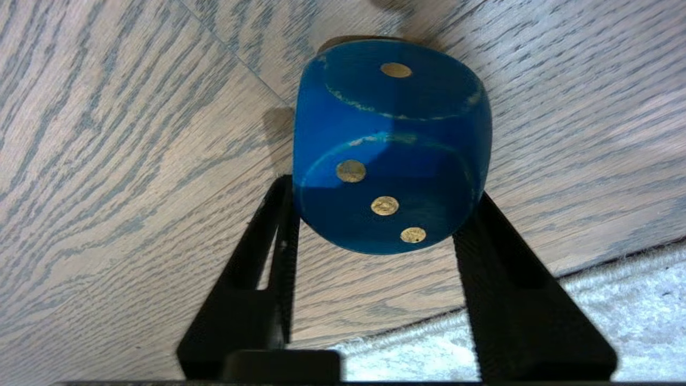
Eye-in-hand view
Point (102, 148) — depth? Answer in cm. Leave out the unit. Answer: 14.2
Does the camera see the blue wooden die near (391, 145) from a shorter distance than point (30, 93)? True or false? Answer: True
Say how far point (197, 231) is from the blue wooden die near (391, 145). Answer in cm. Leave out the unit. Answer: 13.2
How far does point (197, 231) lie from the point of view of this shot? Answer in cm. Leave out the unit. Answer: 18.1
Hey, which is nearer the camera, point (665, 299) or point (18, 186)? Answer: point (18, 186)
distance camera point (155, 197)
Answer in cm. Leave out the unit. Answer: 16.3
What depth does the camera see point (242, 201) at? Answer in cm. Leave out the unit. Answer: 16.4
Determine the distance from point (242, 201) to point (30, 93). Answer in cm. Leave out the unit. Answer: 8.5
